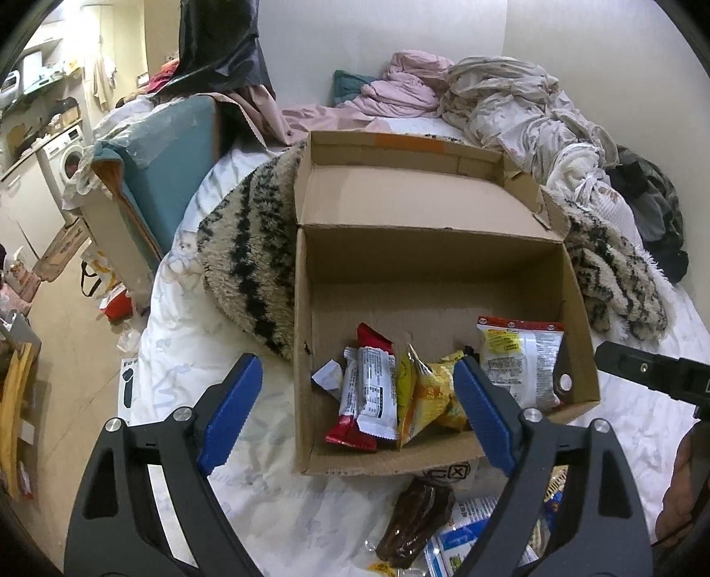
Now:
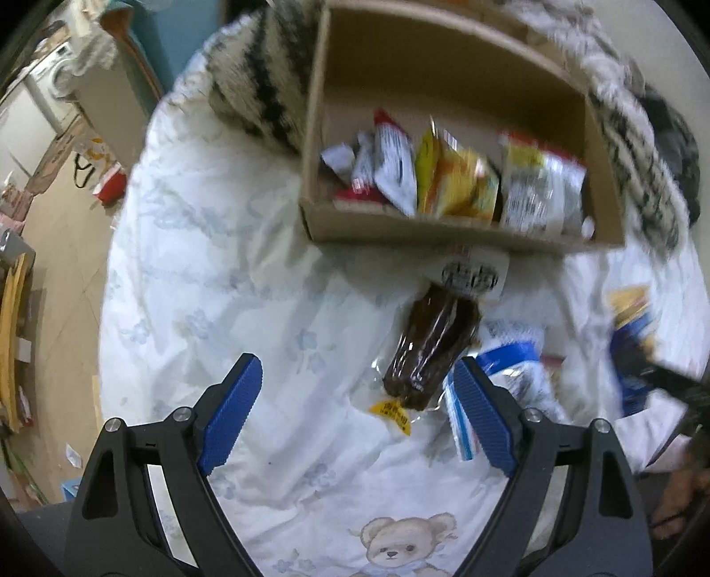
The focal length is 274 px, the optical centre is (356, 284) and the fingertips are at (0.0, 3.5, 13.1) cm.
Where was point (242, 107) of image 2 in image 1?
[235, 316]
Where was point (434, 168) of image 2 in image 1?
[411, 392]
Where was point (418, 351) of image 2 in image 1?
[402, 532]
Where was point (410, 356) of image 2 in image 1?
[395, 536]
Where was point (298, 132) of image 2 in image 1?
[289, 347]
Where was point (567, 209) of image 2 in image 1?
[540, 389]
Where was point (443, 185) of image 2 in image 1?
[419, 408]
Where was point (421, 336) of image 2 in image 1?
[405, 521]
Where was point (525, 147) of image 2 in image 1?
[502, 331]
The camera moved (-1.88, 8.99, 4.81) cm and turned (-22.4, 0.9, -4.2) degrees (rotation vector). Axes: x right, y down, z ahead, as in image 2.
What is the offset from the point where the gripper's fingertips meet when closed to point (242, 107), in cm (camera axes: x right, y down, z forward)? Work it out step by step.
Same point in image 1: (235, 316)
Lens distortion: too large to triangulate
Depth ≈ 20.1 cm
Right of the camera ≈ -10.7 cm
Down from the camera ≈ -16.6 cm
From the fingertips = (right, down, depth) - fingertips = (-10.7, -16.6, 20.1) - (0.0, 3.5, 13.1) = (-10.7, -20.1, 7.0) cm
Between the fingers? no
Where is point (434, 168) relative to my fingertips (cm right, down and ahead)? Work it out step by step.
Same point in image 1: (411, 392)
Lens distortion: too large to triangulate
Depth ≈ 18.2 cm
Right of the camera ≈ 5.7 cm
Down from the camera ≈ -8.5 cm
From the fingertips = (right, down, depth) - fingertips = (5.7, -8.5, 18.2) - (0.0, 3.5, 13.1) = (5.7, -12.0, 5.1) cm
Between the fingers? no
